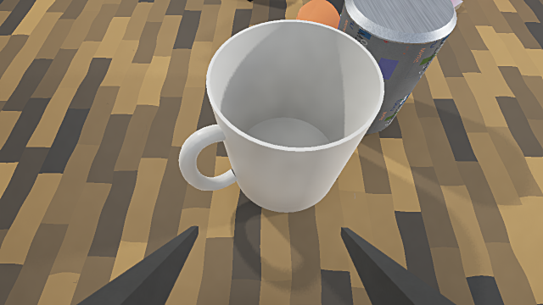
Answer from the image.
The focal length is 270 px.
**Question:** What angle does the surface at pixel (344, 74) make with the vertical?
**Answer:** 2°

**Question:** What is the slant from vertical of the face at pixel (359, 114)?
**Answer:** 2°

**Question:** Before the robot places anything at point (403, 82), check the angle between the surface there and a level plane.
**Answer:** 90°

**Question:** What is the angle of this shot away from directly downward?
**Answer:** 30°

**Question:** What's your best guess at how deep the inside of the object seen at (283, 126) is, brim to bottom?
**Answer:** 9.8 centimetres

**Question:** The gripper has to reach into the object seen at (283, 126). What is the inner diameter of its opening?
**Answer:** 9.4 centimetres

